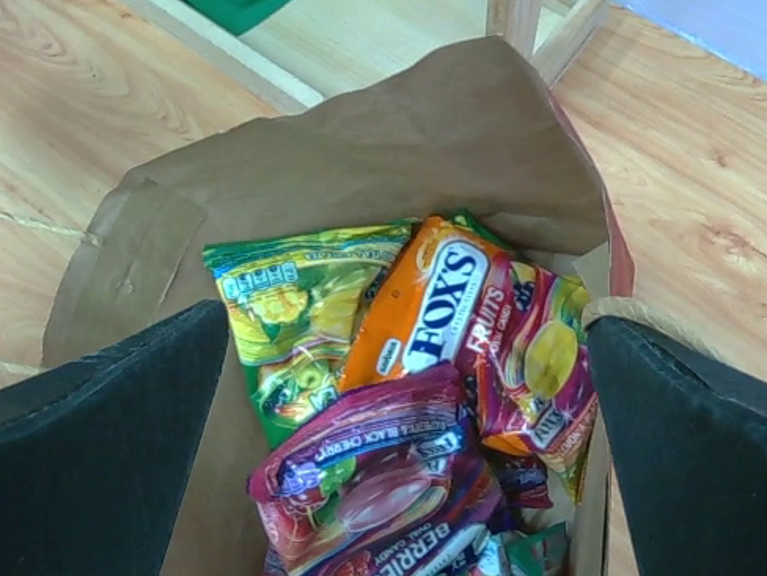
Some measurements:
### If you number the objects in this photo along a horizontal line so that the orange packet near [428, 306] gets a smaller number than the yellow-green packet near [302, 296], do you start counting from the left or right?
right

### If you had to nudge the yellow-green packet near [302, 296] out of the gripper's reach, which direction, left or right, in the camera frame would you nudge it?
left

